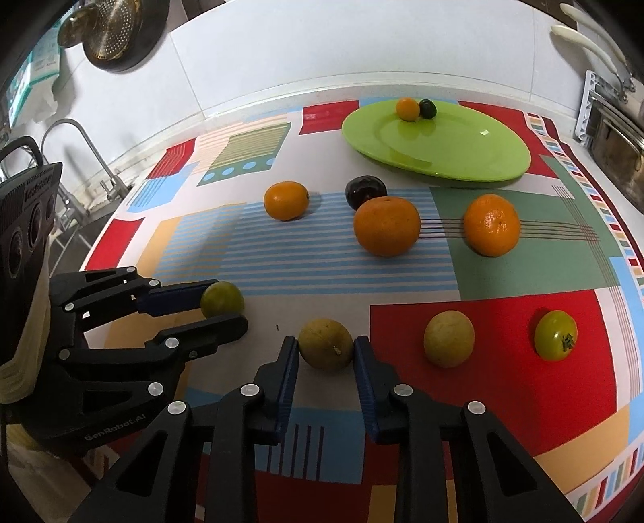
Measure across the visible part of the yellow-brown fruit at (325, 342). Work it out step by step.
True size ≈ 2.6 cm
Opposite edges: (325, 318), (325, 371)
Size in the image = 371 - 318 = 53 px
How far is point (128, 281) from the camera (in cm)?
12.1
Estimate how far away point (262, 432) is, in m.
0.065
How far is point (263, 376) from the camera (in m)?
0.087
